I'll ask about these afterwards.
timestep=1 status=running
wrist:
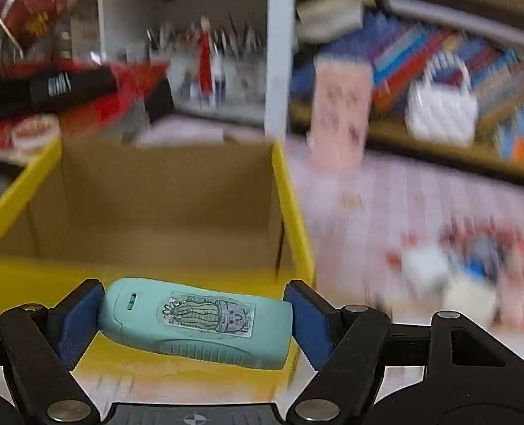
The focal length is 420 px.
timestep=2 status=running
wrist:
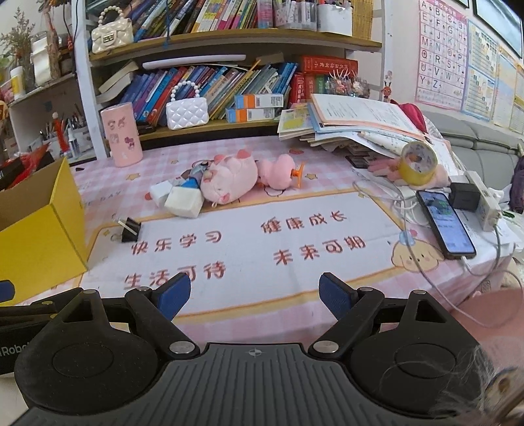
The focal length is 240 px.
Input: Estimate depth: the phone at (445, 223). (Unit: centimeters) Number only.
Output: 32.2
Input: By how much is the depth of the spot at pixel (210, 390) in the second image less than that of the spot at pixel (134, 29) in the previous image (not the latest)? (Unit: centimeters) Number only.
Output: 85.5
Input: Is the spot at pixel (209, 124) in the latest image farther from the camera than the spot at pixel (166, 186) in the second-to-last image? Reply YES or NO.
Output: YES
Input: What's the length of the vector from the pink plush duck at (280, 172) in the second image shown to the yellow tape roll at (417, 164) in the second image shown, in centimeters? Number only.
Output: 30.8
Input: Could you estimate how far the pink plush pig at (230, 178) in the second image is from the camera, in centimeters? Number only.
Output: 37.7
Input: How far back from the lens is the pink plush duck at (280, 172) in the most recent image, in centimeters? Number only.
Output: 41.5
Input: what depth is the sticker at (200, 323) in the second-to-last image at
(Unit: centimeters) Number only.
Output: 11.8
